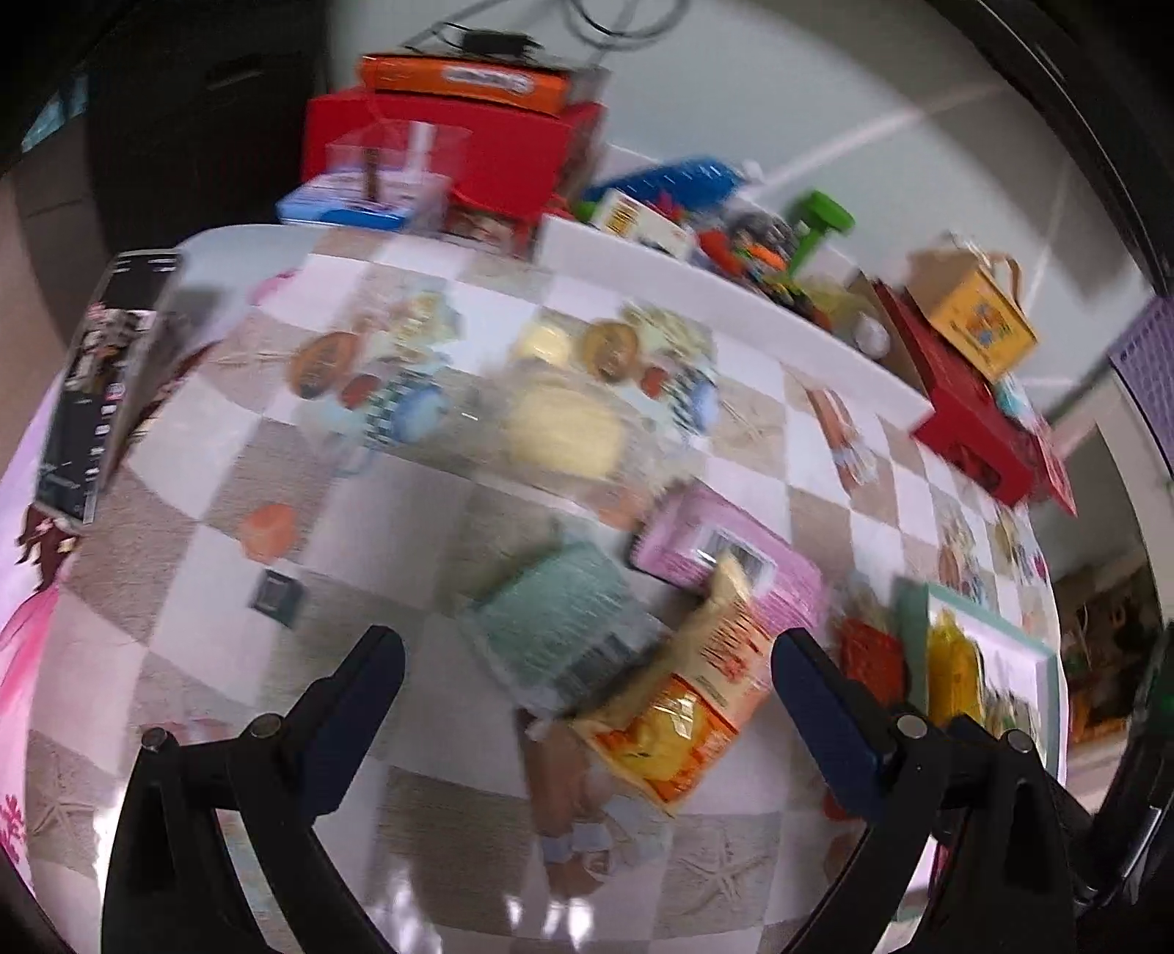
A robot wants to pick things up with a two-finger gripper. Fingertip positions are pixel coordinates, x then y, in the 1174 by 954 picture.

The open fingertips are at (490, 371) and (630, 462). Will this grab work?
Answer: Yes

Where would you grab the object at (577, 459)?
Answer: [[455, 407], [629, 436]]

